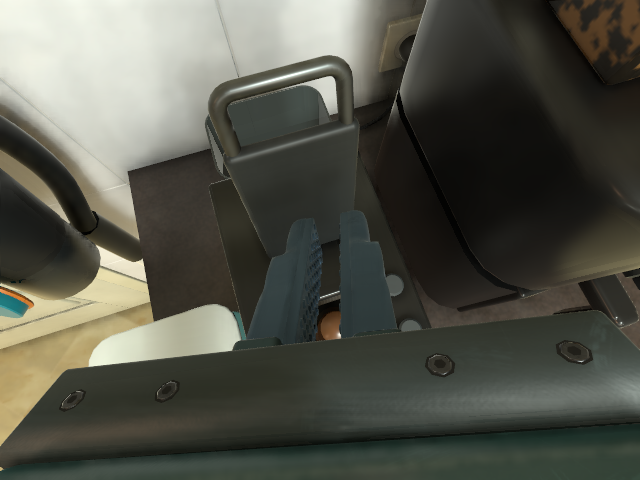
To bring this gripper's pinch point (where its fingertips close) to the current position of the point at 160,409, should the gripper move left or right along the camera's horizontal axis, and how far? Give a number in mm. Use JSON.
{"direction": "left", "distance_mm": 34}

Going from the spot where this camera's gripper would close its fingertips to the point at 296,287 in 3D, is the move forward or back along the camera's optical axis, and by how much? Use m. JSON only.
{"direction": "back", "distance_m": 0.047}

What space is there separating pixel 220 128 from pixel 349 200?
98 mm

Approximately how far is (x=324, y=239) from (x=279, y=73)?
0.448ft

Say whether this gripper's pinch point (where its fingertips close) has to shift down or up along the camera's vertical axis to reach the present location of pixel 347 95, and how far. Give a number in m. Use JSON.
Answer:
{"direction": "up", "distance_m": 0.061}

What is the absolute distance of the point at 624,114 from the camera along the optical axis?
0.590ft

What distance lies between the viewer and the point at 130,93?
43.4 centimetres

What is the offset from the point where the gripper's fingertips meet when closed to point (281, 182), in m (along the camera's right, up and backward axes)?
(-0.026, 0.028, -0.024)

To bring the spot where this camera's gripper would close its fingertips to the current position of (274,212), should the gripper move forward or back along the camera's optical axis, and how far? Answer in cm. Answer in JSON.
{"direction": "forward", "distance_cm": 4.7}

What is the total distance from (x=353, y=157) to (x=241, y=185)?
2.39 inches

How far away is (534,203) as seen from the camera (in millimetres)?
226

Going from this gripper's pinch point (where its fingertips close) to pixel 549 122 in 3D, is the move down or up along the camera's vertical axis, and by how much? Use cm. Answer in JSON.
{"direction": "up", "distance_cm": 6.6}

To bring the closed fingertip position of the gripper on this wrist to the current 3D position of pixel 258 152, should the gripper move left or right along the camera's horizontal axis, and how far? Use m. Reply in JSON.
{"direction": "left", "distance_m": 0.034}

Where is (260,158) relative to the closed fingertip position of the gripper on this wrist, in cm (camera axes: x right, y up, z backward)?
(-3.3, 3.6, -0.4)

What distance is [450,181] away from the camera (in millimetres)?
322

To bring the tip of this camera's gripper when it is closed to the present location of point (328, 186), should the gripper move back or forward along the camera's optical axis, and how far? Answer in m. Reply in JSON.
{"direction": "forward", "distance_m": 0.041}

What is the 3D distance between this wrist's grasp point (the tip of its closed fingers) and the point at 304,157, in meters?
0.042

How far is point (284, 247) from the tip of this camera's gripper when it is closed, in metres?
0.095

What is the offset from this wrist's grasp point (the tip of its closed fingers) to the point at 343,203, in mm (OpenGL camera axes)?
(10, 21, -62)

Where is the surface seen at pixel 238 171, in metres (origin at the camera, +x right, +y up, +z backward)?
(-0.039, 0.033, -0.160)
